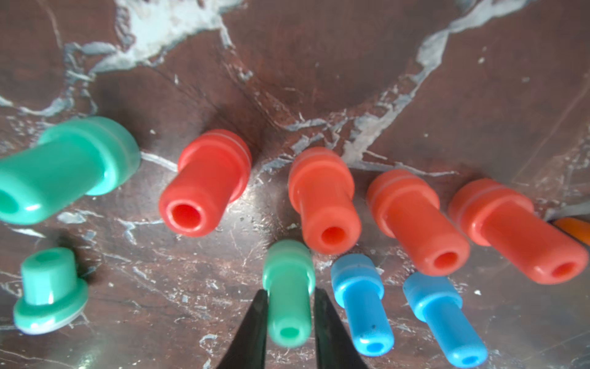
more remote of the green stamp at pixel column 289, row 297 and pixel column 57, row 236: Pixel column 57, row 236.
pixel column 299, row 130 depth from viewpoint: 8.6 centimeters.
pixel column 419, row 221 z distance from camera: 7.3 centimeters.
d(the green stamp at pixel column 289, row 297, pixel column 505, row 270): 14.0 centimeters.
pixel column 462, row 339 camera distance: 9.9 centimeters.
